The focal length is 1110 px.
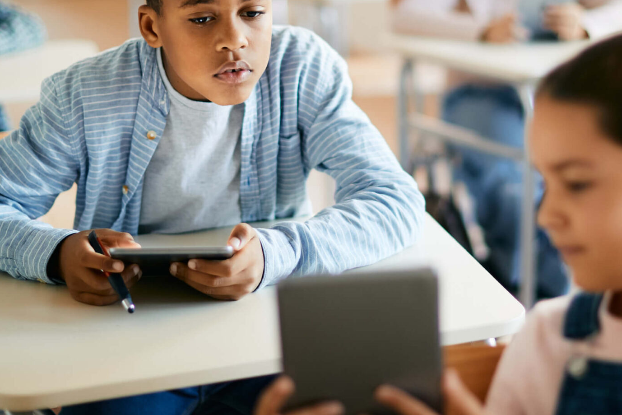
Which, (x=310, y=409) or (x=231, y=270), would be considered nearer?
(x=310, y=409)

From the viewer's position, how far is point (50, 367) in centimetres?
114

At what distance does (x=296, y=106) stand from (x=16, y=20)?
51.7 inches

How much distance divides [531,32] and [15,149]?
5.56 feet

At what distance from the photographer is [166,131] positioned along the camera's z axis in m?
1.51

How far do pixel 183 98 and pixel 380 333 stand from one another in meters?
0.74

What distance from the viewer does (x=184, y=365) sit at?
1.14m

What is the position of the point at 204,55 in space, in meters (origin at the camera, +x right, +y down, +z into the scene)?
(-0.14, -0.20, 1.43)

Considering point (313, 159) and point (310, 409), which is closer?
point (310, 409)

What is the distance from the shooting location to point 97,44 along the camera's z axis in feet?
20.1

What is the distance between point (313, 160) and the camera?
1558mm

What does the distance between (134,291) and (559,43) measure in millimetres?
1766

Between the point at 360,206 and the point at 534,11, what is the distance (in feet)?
5.18

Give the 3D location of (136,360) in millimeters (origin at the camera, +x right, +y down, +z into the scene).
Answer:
(-176, 154, 1150)

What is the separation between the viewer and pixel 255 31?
56.6 inches

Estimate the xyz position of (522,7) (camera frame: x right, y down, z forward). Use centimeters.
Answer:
(54, -51, 280)

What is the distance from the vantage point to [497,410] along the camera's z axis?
93cm

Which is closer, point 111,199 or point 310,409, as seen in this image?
point 310,409

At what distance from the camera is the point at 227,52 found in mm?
1424

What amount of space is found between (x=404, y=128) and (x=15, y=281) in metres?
1.94

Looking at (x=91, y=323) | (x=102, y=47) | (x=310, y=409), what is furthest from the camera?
(x=102, y=47)

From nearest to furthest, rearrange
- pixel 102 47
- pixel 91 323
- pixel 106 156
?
pixel 91 323 → pixel 106 156 → pixel 102 47

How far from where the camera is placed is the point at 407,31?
2994 mm
